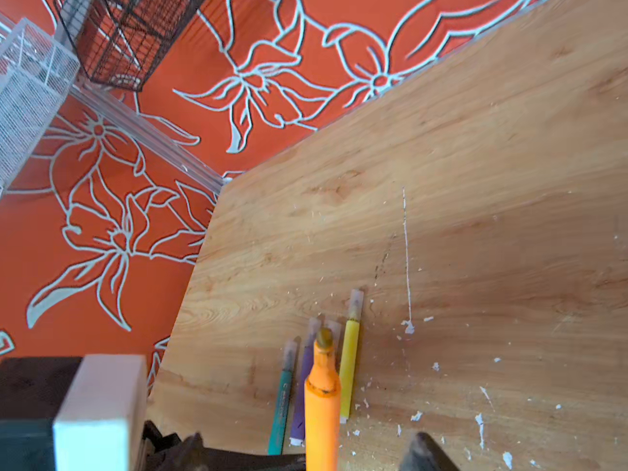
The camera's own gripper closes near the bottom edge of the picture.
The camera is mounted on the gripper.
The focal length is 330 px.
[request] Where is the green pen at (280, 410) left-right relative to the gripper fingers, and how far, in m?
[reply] 0.028m left
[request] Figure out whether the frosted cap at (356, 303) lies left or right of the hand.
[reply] right
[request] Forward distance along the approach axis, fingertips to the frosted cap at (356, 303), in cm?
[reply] 25.5cm
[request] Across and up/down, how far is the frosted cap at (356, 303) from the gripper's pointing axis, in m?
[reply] 0.060m right, 0.120m down
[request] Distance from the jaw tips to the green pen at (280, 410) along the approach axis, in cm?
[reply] 21.3cm
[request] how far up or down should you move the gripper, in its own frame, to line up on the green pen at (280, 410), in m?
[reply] 0.234m down
